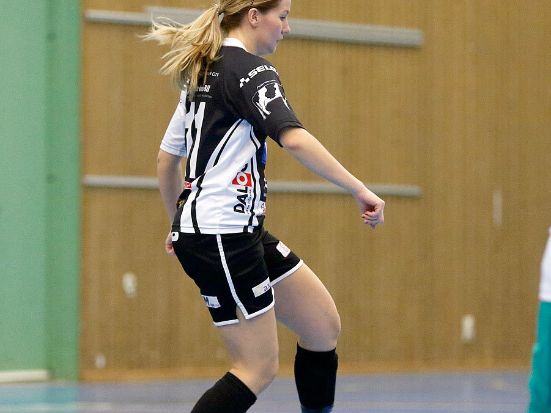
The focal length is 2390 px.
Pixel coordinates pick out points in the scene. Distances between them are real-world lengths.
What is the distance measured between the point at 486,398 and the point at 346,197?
5.95 meters

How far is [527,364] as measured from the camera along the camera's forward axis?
2471cm

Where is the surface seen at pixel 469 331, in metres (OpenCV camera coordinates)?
(1.96, 1.26, 24.11)

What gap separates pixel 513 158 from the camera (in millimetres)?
24599

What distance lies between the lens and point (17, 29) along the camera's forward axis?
20624mm

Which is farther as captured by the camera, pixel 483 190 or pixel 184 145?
pixel 483 190

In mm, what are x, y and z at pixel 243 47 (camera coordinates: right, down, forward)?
(-114, -559, 8381)

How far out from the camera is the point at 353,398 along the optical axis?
681 inches

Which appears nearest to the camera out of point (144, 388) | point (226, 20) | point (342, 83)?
point (226, 20)

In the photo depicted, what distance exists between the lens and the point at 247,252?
8.02 meters

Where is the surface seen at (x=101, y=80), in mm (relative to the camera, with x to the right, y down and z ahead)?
(-1506, -1091, 20620)

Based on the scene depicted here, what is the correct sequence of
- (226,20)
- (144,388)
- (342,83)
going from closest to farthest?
(226,20) < (144,388) < (342,83)

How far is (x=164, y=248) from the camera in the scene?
2193 cm

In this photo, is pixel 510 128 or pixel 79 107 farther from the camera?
pixel 510 128

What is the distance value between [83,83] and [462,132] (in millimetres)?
5091

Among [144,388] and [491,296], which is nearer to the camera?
[144,388]

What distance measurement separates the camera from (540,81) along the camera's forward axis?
982 inches

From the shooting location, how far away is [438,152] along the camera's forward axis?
78.3 ft

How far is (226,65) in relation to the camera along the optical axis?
818cm

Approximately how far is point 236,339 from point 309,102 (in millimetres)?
14482

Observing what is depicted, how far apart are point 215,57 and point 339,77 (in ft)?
47.9

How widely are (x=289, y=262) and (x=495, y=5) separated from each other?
53.8ft

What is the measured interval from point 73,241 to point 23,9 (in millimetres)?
2065
